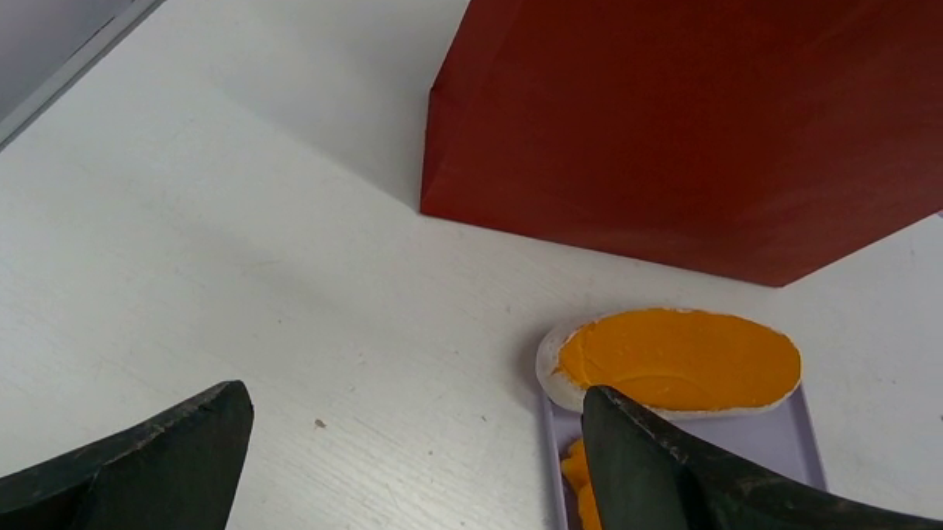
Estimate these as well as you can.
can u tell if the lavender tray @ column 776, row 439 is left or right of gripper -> I'm going with right.
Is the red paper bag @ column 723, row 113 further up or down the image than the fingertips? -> The red paper bag @ column 723, row 113 is further up in the image.
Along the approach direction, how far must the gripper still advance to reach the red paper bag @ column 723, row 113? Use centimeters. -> Still 20.9cm.
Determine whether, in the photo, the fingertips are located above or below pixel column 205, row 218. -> In the photo, the fingertips are below pixel column 205, row 218.
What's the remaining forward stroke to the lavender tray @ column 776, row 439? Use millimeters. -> 146mm in the pointing direction.
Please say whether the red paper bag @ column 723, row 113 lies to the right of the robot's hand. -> Yep.
